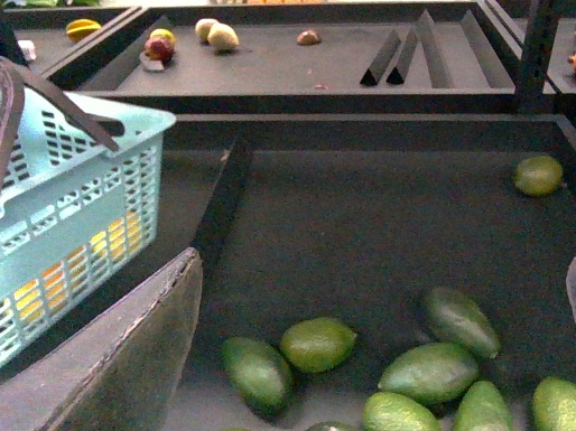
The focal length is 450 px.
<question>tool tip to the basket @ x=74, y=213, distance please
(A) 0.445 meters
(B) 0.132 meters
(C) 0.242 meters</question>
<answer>(A)</answer>
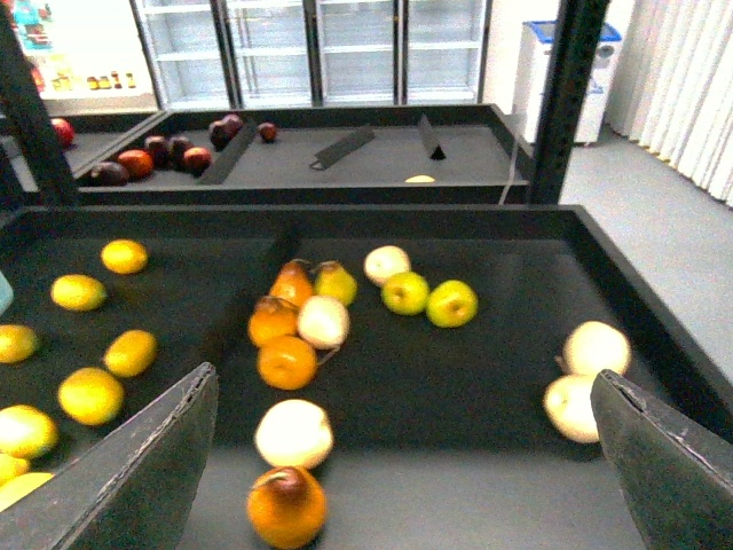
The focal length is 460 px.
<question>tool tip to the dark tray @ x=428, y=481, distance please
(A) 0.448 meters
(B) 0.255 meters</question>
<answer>(A)</answer>
